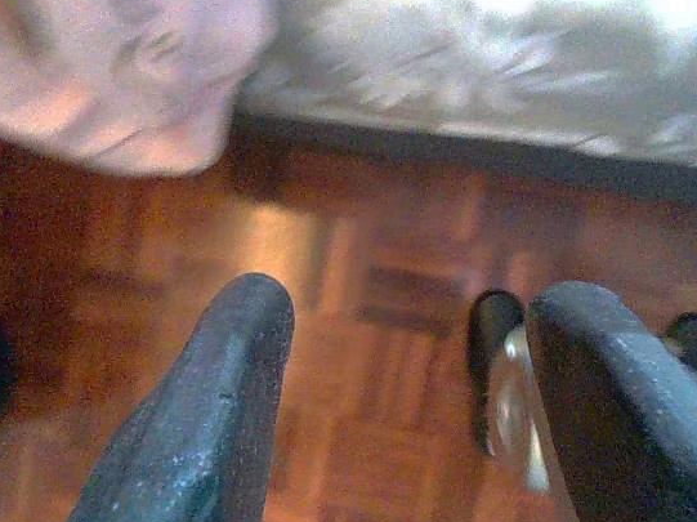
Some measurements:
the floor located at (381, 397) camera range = 663 millimetres
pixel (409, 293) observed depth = 661 millimetres
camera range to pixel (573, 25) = 269 millimetres
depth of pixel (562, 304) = 91 millimetres
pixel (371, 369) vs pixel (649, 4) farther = Pixel (371, 369)
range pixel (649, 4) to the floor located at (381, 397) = 521 millimetres
